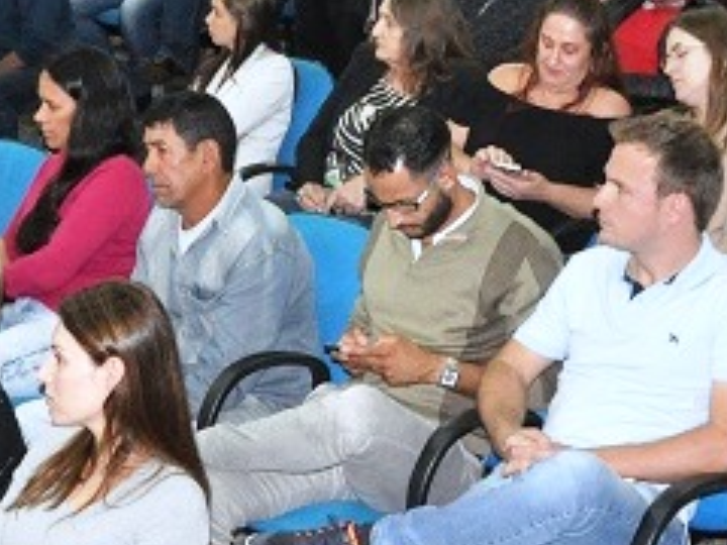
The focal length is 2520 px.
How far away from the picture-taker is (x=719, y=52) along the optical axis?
5.60m

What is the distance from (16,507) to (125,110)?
1.98m

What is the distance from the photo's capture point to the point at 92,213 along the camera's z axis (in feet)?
18.4

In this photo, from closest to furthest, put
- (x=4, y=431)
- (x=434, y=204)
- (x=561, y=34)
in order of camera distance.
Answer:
(x=4, y=431) < (x=434, y=204) < (x=561, y=34)

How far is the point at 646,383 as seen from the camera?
4397 mm

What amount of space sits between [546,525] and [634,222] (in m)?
0.59

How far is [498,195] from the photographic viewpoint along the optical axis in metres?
5.88

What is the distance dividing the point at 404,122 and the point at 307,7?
3.92 metres

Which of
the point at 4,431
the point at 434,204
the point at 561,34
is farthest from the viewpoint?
the point at 561,34

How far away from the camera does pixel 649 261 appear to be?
444 centimetres

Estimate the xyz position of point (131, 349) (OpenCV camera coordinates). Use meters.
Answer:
(-0.34, 0.12, 3.79)

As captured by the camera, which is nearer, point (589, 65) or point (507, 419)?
point (507, 419)

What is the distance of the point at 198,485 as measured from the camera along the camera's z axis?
12.4 ft

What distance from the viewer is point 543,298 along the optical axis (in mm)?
4680

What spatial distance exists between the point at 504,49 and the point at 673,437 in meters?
2.93

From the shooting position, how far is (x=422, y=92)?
623 centimetres

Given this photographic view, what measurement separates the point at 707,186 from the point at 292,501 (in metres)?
0.99

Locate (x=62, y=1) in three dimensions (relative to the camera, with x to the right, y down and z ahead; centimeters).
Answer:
(-103, -93, 871)

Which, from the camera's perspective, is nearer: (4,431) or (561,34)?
(4,431)

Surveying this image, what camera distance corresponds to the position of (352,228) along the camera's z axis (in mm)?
5383

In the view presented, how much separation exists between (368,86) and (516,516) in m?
2.55

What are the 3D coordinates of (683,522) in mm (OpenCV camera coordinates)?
(548, 429, 4297)
